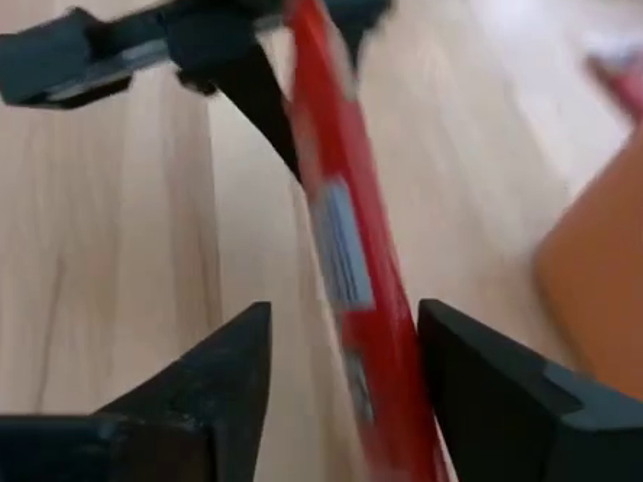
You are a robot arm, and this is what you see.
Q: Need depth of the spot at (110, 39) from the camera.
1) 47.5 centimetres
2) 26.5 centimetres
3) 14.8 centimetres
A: 3) 14.8 centimetres
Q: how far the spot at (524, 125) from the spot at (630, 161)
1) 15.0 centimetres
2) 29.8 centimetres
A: 1) 15.0 centimetres
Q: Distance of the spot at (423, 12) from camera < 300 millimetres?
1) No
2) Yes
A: 1) No
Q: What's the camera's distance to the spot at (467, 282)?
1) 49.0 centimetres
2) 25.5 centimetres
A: 2) 25.5 centimetres
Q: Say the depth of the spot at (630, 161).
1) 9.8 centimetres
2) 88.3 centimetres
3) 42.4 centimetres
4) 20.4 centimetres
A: 4) 20.4 centimetres
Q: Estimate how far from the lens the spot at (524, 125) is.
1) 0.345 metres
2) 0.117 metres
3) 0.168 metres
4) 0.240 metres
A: 1) 0.345 metres
